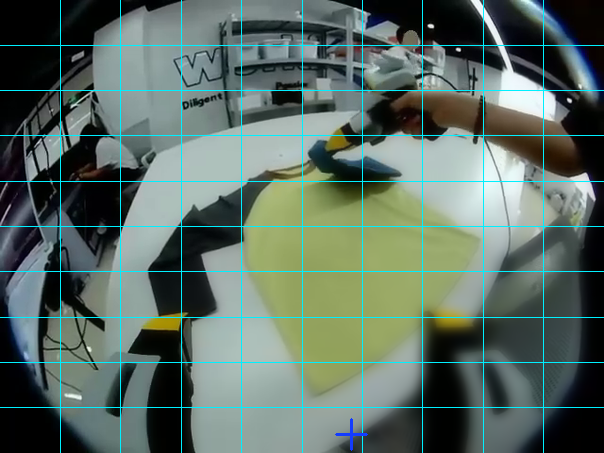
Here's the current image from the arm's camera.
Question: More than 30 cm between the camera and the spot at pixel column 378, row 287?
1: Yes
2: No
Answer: 2

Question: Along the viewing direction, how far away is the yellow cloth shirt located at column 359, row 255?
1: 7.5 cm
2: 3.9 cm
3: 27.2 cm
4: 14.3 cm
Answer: 3

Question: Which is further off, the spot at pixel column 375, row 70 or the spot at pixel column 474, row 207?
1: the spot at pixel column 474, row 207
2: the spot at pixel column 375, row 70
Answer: 1

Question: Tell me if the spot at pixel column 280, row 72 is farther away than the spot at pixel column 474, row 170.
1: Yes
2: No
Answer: 1

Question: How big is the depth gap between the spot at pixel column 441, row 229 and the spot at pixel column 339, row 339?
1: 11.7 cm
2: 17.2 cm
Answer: 1

